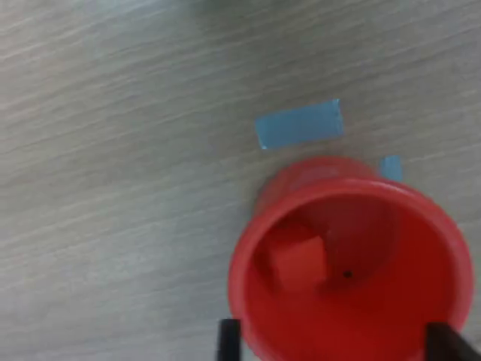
Q1. Tell me the distance between the camera and the red cube at (299,262). Roughly is fine. Use a full sentence.
A1. In camera coordinates, the red cube at (299,262) has a depth of 22 centimeters.

Q2. Would a 4 centimeters slot accommodate the red cube at (299,262) widthwise?
A2. Yes.

